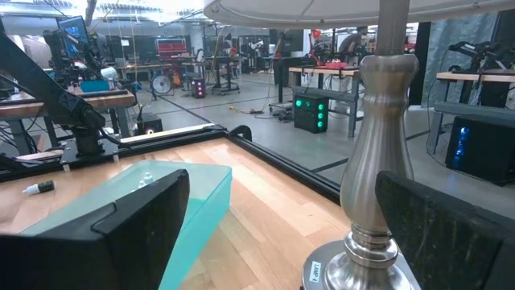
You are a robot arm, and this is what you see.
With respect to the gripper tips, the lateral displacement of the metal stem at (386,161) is 8.9 cm to the right.
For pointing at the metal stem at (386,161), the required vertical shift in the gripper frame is down.
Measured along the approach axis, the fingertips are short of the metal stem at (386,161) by 8.8 cm.
